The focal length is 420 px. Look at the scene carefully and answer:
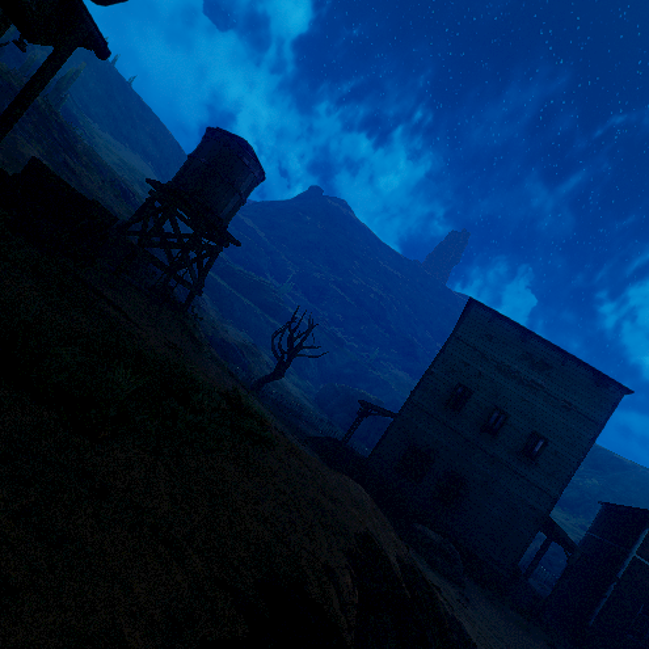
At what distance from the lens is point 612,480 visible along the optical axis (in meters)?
62.4

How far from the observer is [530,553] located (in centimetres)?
3644

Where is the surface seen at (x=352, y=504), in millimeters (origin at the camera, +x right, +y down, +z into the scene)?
(368, 2372, 5370)

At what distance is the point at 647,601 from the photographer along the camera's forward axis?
1785 centimetres

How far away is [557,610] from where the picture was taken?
74.1ft

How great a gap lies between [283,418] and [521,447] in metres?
13.7

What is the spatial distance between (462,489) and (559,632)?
792cm

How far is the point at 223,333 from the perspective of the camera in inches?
1428

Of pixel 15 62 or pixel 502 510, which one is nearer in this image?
pixel 502 510

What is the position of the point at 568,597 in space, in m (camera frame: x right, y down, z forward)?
(13.46, 15.09, 22.04)

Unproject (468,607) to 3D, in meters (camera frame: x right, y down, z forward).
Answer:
(4.70, 9.24, 13.05)

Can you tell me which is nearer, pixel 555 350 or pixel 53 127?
pixel 555 350

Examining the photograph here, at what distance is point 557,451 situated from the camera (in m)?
19.0

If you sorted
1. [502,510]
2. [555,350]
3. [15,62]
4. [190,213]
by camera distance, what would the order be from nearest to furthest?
1. [190,213]
2. [502,510]
3. [555,350]
4. [15,62]

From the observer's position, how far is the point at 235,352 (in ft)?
118

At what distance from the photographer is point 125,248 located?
60.3 ft

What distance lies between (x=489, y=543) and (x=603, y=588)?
612 centimetres

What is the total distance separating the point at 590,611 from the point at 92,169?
37580 millimetres

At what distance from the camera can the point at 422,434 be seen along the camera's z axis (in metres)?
20.3

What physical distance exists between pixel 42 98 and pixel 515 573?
36.9 m

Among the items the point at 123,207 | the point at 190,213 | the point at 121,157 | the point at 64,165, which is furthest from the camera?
the point at 121,157

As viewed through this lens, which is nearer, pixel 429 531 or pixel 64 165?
pixel 429 531

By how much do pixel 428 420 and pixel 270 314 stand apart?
53070mm
